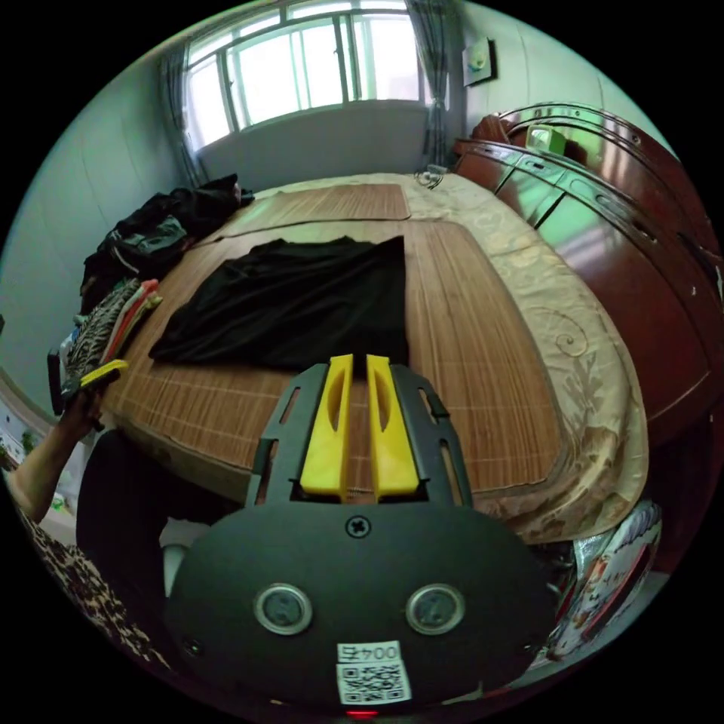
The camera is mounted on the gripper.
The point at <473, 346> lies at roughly 38 cm from the camera.
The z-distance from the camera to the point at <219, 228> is 95 cm.
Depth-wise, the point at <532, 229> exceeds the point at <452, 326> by 11 cm.
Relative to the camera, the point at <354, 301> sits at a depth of 46 cm.
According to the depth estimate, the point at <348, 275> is 51 cm from the camera.
